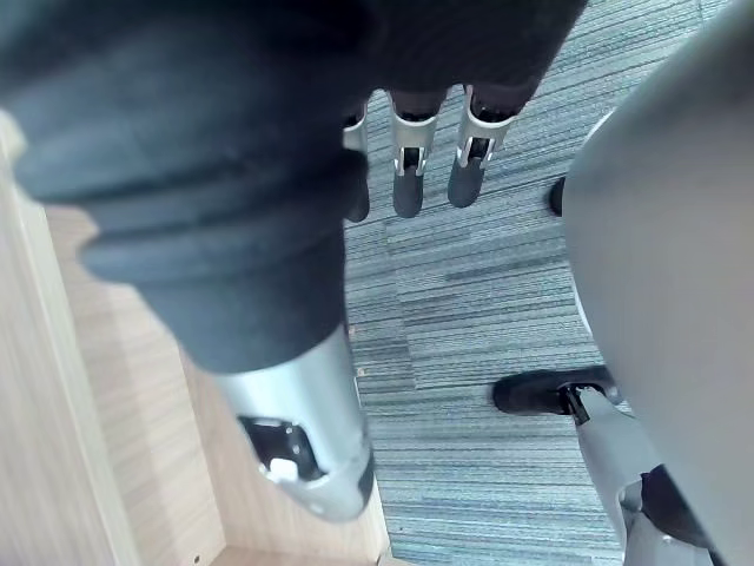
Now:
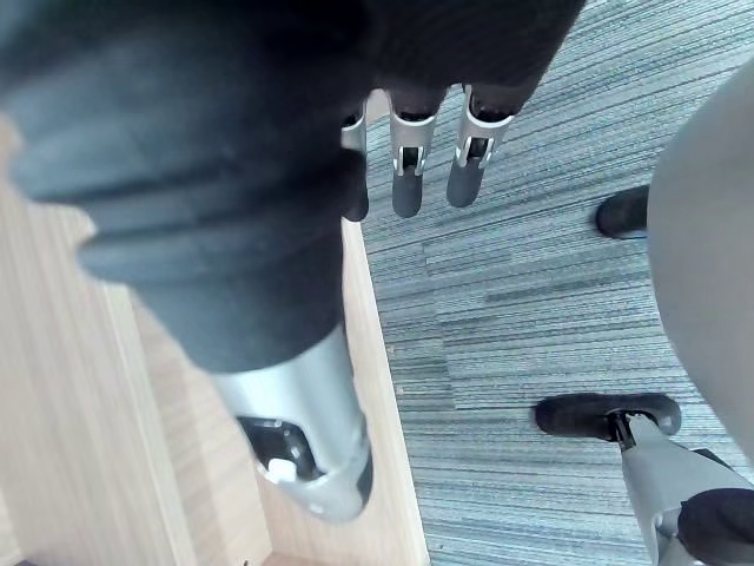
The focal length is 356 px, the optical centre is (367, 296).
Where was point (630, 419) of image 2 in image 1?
[580, 392]
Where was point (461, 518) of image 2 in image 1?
[421, 497]
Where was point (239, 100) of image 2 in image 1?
on the gripper
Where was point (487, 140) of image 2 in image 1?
on the gripper
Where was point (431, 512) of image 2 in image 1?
[392, 494]
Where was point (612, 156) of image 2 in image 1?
[564, 137]
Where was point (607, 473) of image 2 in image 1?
[558, 444]
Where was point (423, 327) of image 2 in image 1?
[384, 307]
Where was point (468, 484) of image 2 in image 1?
[427, 463]
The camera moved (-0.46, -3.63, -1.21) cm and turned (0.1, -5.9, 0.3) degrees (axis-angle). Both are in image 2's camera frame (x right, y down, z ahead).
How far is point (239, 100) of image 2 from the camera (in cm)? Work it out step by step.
Match in image 1: it moves with the camera, so can't triangulate
Estimated depth ≈ 4.4 cm
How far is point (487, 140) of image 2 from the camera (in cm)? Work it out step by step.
Match in image 1: it moves with the camera, so can't triangulate
Estimated depth ≈ 13.3 cm
